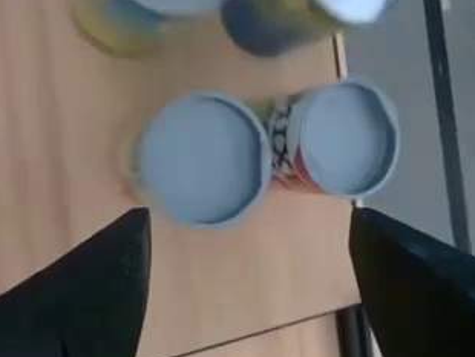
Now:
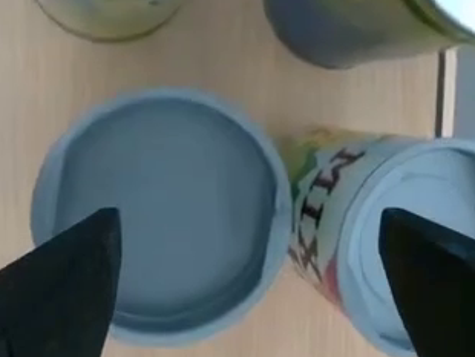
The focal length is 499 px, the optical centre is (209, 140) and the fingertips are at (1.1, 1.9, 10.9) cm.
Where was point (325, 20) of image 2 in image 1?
[267, 28]
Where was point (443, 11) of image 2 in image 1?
[333, 12]
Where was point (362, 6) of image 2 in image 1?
[288, 17]
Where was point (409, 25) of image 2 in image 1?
[314, 22]
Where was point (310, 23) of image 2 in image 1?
[257, 31]
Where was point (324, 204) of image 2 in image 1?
[286, 125]
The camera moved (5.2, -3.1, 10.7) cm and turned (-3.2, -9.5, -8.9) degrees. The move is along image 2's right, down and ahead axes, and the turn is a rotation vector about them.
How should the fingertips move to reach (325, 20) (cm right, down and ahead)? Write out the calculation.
In image 1: (267, 28)
Lens distortion: small
Corrected for the turn = (267, 28) rotated by (3.2, 9.5, 8.9) degrees = (375, 11)
Disparity in x = 375 - 325 = 50 px
Pixels from centre = 375 - 209 = 166 px
Depth = (focal length × move right - pixels from centre × move ahead) / disparity = (499 × 5.2 - 166 × 10.7) / 50 = (2594.8 - 1776.2) / 50 = 818.6 / 50 = 16.4 cm
Right of the camera = (x - centre x) × depth / focal length = (325 - 209) × 16.4 / 499 = 3.8 cm
Down from the camera = (y - centre y) × depth / focal length = (20 - 140) × 16.4 / 499 = -3.9 cm
From the fingertips = (right, down, depth) - fingertips = (3.8, -3.9, 16.4) - (1.1, 1.9, 10.9) = (2.7, -5.8, 5.5) cm
Between the fingers? no
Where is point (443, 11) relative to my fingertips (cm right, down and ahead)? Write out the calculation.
In image 1: (333, 12)
Lens distortion: small
Corrected for the turn = (333, 12) rotated by (3.2, 9.5, 8.9) degrees = (451, 2)
Disparity in y = 2 - 11 = -9 px, too small to triangulate
Depth ≈ 12.1 cm
Right of the camera = (x - centre x) × depth / focal length = (443 - 209) × 12.1 / 499 = 5.7 cm
Down from the camera = (y - centre y) × depth / focal length = (11 - 140) × 12.1 / 499 = -3.1 cm
From the fingertips = (right, down, depth) - fingertips = (5.7, -3.1, 12.1) - (1.1, 1.9, 10.9) = (4.6, -5.0, 1.2) cm
Between the fingers? no
